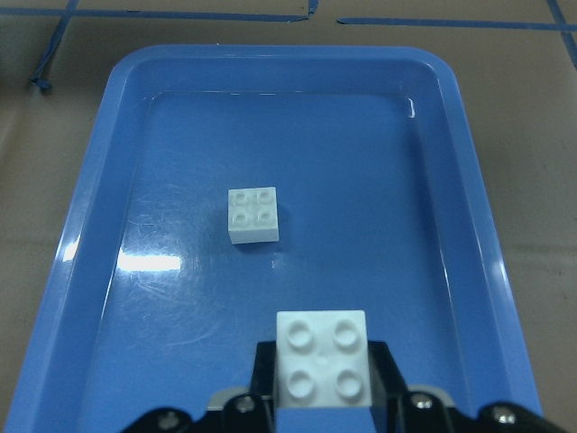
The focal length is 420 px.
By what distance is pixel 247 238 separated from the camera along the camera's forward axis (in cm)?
27.7

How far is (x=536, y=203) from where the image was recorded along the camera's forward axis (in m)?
0.300

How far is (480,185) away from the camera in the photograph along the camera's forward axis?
26.9cm

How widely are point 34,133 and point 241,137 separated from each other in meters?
0.166

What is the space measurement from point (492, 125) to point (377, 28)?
145 millimetres

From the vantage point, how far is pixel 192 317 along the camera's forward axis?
0.849 ft

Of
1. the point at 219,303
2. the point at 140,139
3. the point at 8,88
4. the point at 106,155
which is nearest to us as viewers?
the point at 219,303

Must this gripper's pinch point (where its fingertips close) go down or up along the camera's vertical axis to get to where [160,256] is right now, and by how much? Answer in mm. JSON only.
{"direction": "up", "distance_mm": 31}

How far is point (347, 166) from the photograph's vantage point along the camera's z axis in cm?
31.5

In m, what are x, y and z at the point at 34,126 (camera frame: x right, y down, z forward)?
(-0.206, -0.073, 0.338)

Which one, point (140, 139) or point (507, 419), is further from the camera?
point (140, 139)

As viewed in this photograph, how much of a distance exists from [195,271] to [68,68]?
0.237m

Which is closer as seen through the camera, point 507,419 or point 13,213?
point 507,419

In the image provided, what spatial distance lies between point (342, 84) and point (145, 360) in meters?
0.252

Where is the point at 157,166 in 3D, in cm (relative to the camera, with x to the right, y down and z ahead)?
(-10.0, -3.8, 31.5)

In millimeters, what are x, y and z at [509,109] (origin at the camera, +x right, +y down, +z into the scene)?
(181, -88, 345)

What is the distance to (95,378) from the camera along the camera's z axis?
9.51 inches

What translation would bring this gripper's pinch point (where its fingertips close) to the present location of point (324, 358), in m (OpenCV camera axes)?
(0.000, -0.009, -0.016)

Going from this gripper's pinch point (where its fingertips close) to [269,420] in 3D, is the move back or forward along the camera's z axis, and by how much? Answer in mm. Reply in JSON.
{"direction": "back", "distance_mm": 51}

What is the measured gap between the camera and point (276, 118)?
338 mm

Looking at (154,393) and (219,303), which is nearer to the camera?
(154,393)

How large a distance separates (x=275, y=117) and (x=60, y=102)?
182 mm

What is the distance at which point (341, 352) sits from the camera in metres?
0.145

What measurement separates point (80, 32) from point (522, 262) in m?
0.423

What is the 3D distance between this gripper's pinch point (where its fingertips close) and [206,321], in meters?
0.116

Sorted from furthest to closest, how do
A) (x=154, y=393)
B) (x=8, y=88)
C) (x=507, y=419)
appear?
(x=8, y=88) > (x=154, y=393) > (x=507, y=419)

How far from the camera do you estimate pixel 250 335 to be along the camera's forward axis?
0.831 ft
